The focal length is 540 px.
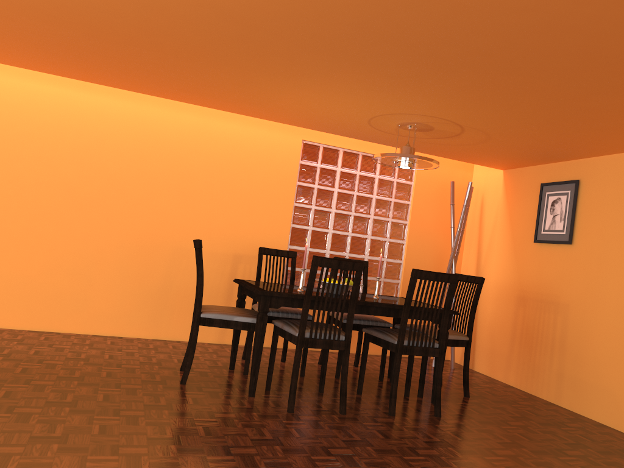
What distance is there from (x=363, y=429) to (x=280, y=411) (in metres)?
0.42

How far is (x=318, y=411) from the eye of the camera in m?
2.81

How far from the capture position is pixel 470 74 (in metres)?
2.46

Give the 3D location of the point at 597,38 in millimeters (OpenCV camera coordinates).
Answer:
(1024, -700, 1938)

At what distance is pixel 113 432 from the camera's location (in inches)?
84.6

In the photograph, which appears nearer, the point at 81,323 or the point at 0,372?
the point at 0,372

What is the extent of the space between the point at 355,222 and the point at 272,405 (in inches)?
84.9

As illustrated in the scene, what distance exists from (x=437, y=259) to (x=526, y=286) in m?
0.91

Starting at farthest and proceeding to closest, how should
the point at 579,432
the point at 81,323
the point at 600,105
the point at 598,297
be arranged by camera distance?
1. the point at 81,323
2. the point at 598,297
3. the point at 579,432
4. the point at 600,105

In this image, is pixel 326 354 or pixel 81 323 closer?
pixel 326 354

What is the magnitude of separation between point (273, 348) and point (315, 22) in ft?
5.84

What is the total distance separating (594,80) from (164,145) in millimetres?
2918

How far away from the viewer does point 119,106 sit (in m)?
3.98

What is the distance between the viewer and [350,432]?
2545 millimetres

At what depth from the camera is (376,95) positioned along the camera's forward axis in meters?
2.97

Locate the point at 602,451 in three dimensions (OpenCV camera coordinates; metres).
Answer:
(1.49, 1.12, 2.77)

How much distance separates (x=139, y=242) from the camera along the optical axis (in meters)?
4.04

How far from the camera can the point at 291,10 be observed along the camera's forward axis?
6.70 ft

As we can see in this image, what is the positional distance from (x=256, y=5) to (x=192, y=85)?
52.0 inches

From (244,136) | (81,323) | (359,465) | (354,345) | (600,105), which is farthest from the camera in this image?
(354,345)

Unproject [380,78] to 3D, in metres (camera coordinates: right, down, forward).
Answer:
(0.34, -0.77, 2.68)

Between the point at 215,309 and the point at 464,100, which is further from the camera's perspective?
the point at 215,309

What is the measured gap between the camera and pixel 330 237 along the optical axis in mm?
4559
